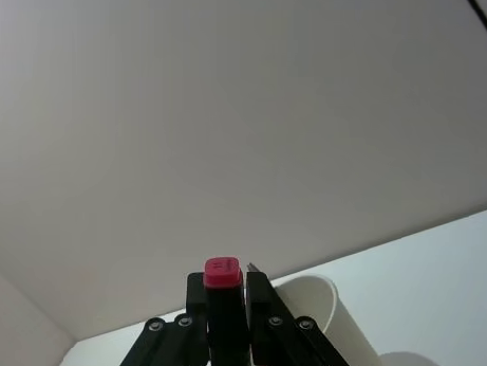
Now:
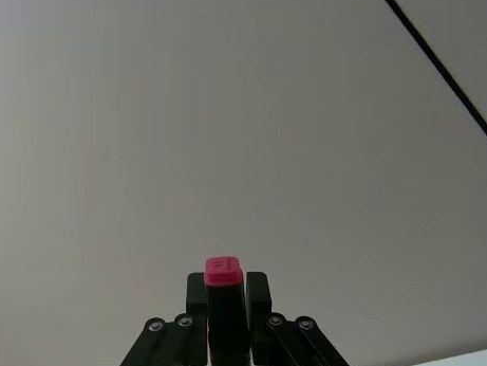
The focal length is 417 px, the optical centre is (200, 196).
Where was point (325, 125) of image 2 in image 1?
[339, 16]
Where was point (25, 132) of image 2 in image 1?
[66, 38]
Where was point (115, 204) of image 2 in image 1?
[148, 103]
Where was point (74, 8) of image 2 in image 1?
out of view
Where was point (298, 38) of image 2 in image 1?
out of view
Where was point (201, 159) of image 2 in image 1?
[228, 54]
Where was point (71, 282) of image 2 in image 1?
[104, 183]
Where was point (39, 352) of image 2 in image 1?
[72, 254]
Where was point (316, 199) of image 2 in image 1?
[328, 87]
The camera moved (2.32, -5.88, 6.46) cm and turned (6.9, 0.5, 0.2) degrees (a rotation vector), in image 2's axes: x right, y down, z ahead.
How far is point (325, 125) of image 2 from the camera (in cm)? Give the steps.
Same point in image 1: (339, 16)
Lens distortion: small
With the camera's turn undone = (339, 16) rotated by (-6.9, -0.5, -0.2) degrees = (329, 73)
Shift in y = 73 − 125 = -52 px
Pixels from centre = 73 − 196 = -123 px
Depth = (focal length × move down − pixels from centre × move ahead) ÷ shift = (417 × (-5.88) − (-123) × 6.46) ÷ (-52) = (-2451.96 − (-794.58)) ÷ (-52) = -1657.38 ÷ (-52) = 31.9 cm
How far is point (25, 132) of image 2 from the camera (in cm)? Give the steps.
Same point in image 1: (66, 38)
Lens distortion: small
With the camera's turn undone = (66, 38) rotated by (-6.9, -0.5, -0.2) degrees = (67, 93)
Shift in x = 67 − 25 = 42 px
Pixels from centre = 67 − 200 = -133 px
Depth = (focal length × move right − pixels from centre × move ahead) ÷ shift = (417 × 2.32 − (-133) × 6.46) ÷ 42 = (967.44 − (-859.18)) ÷ 42 = 1826.62 ÷ 42 = 43.5 cm
